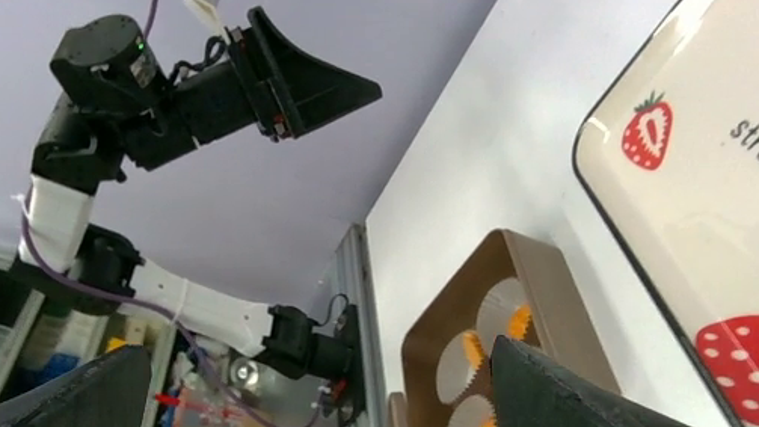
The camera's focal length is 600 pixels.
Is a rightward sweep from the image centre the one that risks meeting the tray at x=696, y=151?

yes

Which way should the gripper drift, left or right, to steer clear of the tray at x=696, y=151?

left

